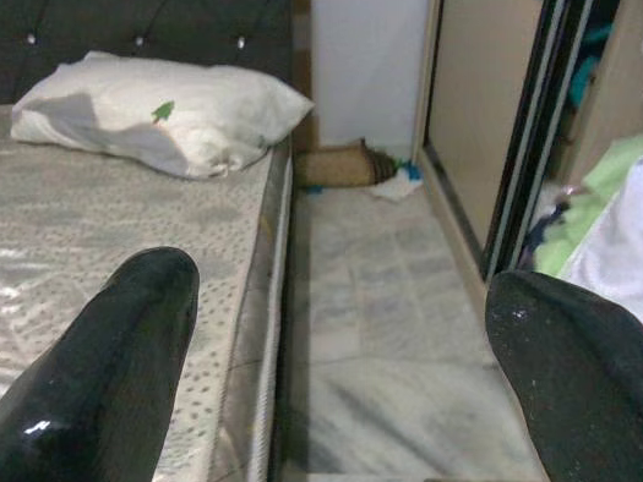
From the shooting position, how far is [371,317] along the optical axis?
3.969 feet

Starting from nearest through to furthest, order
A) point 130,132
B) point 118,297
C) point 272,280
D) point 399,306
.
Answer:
1. point 118,297
2. point 272,280
3. point 130,132
4. point 399,306

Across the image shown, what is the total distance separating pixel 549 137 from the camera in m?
0.956

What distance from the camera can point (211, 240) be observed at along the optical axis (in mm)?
797

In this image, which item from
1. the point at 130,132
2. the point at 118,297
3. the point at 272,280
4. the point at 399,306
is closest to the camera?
the point at 118,297

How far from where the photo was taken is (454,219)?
1401 mm

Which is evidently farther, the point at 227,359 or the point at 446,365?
the point at 446,365

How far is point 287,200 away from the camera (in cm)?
105.3

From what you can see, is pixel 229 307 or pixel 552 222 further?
pixel 552 222

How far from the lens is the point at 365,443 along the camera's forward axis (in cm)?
94.0

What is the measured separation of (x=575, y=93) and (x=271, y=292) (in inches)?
27.98

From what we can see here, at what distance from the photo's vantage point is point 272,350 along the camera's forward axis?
690 mm

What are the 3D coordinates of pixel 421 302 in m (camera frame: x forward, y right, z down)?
(1.252, 0.251, 0.157)

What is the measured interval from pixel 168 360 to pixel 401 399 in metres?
1.003

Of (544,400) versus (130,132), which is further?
(130,132)

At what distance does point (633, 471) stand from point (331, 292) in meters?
1.219

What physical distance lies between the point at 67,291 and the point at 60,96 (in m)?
0.545

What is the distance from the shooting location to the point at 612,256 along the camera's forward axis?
701 millimetres

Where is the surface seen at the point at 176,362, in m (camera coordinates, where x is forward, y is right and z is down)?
(0.089, -0.027, 0.022)

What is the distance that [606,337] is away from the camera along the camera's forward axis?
71mm

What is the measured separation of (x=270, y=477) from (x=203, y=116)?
2.127 ft

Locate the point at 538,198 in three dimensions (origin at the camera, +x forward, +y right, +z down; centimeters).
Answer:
(102.9, 44.4, -8.6)

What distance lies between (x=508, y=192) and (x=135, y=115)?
0.778 metres
